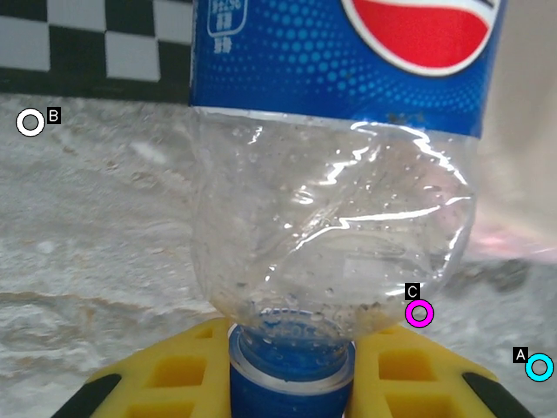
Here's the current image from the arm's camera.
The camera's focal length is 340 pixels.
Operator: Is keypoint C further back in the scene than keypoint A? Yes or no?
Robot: no
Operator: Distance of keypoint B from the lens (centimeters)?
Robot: Keypoint B appears at a camera distance of 28.0 centimetres.
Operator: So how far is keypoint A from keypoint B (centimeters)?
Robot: The direct distance between keypoint A and keypoint B works out to 66.6 centimetres.
